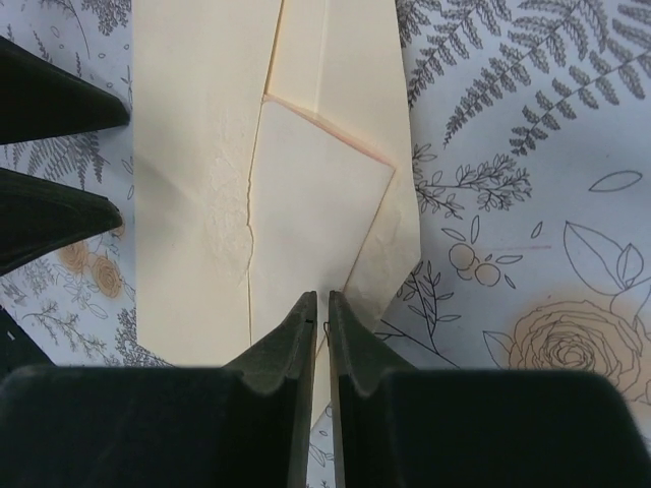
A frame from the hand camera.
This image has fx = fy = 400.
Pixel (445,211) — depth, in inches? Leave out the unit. 6
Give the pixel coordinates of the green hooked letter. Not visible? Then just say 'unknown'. unknown
